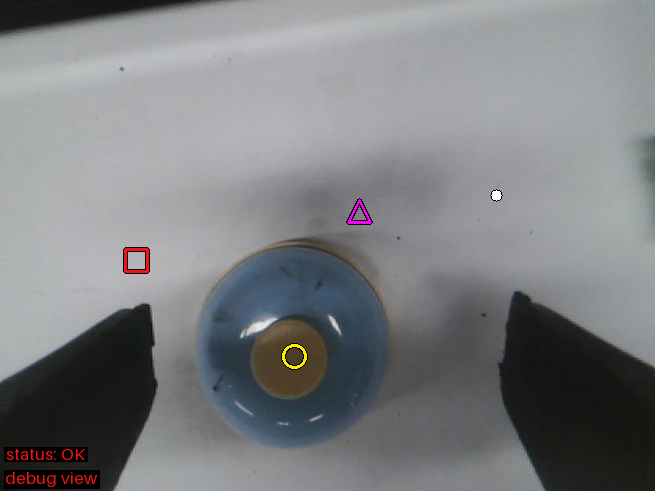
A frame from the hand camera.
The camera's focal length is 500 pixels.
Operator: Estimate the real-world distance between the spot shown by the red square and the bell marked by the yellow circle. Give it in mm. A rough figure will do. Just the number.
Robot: 73
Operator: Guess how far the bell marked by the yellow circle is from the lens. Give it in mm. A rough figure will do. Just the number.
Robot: 135
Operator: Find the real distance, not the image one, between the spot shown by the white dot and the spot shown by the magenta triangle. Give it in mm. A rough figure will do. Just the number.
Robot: 50
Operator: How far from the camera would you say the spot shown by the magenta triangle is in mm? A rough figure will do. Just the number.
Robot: 180
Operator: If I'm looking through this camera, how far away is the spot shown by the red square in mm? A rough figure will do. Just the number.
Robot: 174
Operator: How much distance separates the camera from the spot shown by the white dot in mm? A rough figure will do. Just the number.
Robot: 182
